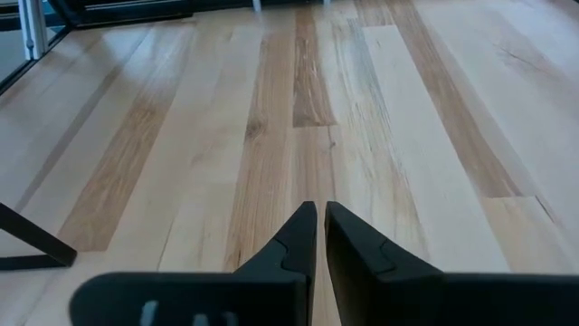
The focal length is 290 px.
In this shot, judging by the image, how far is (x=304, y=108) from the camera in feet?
0.956

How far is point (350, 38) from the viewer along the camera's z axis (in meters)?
0.373

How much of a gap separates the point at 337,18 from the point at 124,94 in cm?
30.2

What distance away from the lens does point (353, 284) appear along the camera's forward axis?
6.9 centimetres

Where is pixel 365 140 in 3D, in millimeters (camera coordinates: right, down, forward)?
(66, -22, 254)

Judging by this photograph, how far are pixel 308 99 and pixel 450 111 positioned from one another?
0.134m

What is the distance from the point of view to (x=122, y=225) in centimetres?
22.3

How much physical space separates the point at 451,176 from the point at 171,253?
0.702 ft

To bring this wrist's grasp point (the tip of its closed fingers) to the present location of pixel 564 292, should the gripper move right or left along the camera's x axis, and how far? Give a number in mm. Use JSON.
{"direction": "right", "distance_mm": 20}

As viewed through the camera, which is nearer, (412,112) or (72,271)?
(72,271)

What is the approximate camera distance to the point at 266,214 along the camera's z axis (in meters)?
0.217

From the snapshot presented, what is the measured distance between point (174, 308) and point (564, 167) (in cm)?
28.5

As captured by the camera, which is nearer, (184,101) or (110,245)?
(110,245)

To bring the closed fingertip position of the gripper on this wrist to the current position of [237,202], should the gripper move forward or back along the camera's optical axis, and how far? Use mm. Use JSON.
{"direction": "forward", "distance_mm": 117}

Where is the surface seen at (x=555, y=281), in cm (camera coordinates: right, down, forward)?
(3.0, 1.3, 3.3)

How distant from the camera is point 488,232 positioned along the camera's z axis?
0.623ft

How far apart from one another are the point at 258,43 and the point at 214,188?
0.242 metres

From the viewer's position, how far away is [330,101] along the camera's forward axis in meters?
0.294

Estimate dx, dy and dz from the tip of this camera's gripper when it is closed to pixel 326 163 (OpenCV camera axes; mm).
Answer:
(19, -21, 133)

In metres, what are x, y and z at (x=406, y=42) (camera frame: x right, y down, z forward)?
(0.142, -0.151, 0.353)

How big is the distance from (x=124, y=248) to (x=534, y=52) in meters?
0.437

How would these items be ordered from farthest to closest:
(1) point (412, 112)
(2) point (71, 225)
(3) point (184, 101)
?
(3) point (184, 101), (1) point (412, 112), (2) point (71, 225)

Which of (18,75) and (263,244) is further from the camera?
(18,75)

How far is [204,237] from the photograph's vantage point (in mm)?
209

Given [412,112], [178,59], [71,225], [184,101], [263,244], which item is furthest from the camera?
[178,59]

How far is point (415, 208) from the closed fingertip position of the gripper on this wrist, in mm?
126

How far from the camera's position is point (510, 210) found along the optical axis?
0.650 ft
